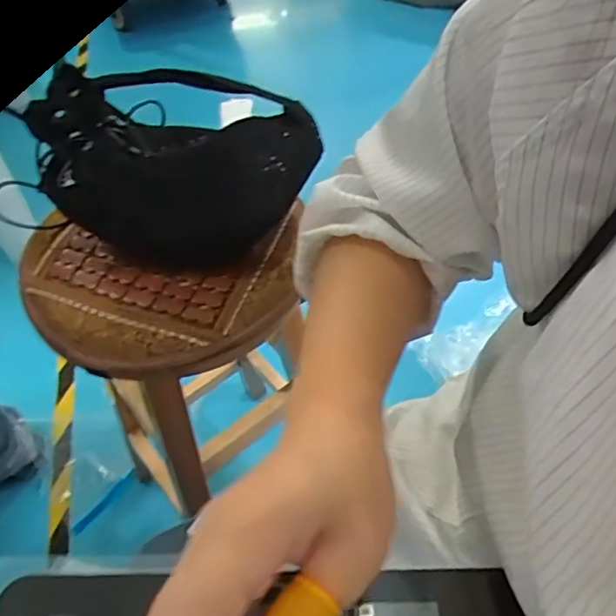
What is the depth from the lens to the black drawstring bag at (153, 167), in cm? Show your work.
Opposite edges: (25, 125), (322, 144)
True span across the view ≈ 27.3 cm
Apparent span = √((322 - 25)² + (144 - 125)²) = 298 px
Focal length ≈ 550 px
Distance = focal length × true span / apparent span = 550 × 27.3 / 298 = 50.4 cm
